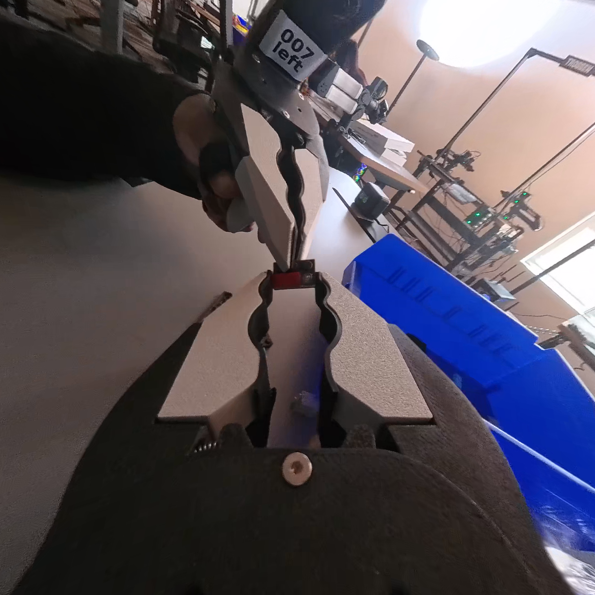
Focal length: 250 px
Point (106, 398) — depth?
about 150 mm
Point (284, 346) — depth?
about 244 mm
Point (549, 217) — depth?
about 2870 mm
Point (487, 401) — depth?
about 358 mm
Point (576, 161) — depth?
about 2681 mm
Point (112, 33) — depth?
about 1294 mm
